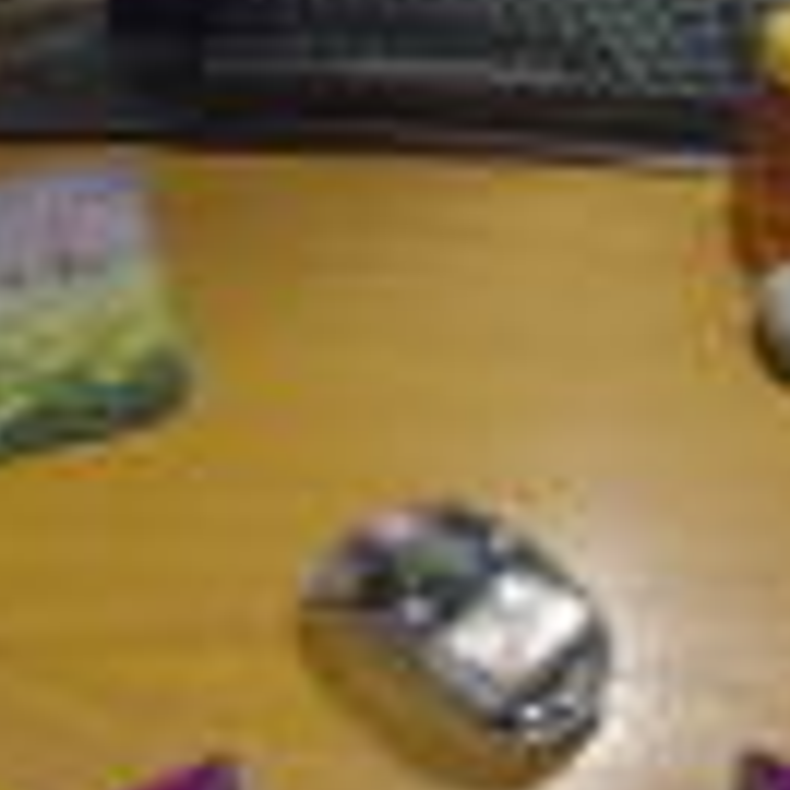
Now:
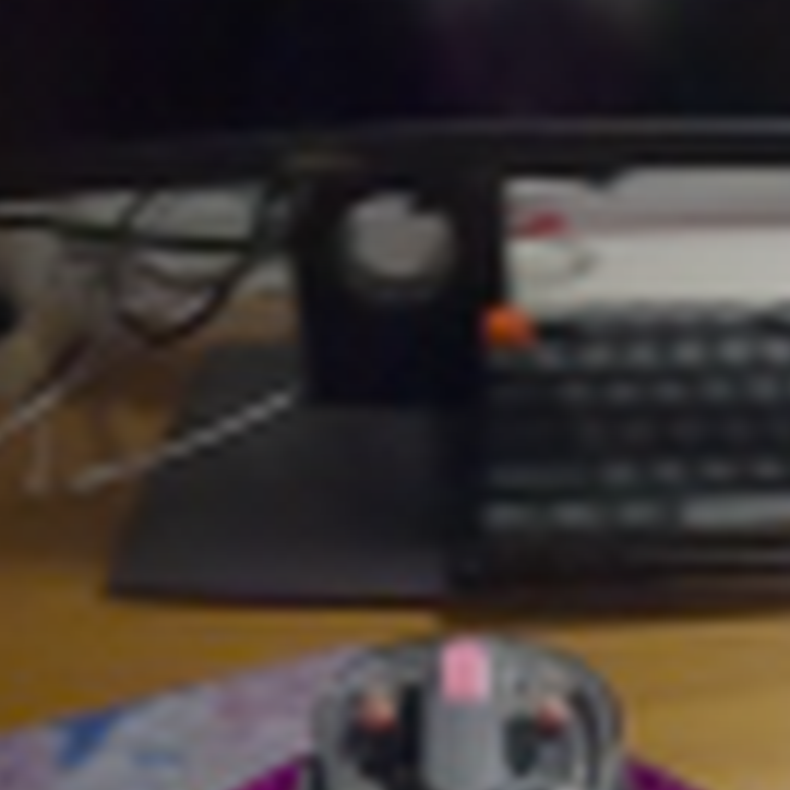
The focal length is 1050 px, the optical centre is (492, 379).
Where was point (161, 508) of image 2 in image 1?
out of view
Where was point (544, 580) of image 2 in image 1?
[242, 114]
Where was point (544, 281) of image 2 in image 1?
out of view
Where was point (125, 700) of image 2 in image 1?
out of view
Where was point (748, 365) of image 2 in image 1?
out of view
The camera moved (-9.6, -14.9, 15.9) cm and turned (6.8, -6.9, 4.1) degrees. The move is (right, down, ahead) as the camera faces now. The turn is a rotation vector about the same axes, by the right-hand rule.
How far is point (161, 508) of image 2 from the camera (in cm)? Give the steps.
In image 1: out of view, so can't triangulate
Depth ≈ 47.7 cm
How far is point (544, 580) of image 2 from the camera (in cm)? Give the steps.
In image 1: (242, 114)
Lens distortion: too large to triangulate
Depth ≈ 41.1 cm
